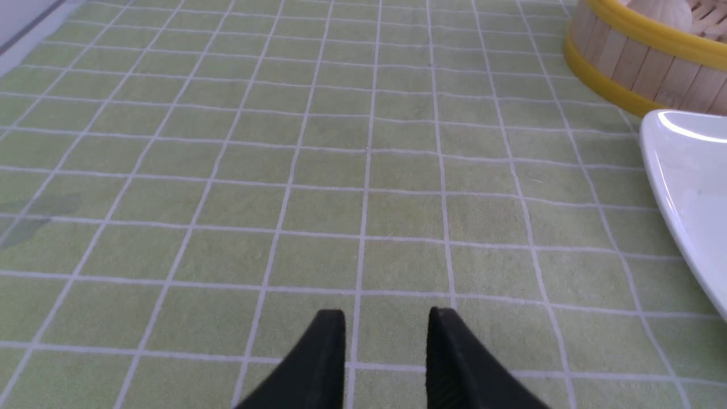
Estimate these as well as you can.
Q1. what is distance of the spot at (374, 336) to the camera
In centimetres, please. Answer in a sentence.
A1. The camera is 25.5 cm from the spot at (374, 336).

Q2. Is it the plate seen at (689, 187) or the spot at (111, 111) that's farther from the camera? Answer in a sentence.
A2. The spot at (111, 111), it's more distant.

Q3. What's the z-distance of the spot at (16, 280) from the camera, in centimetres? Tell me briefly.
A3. About 27.1 cm.

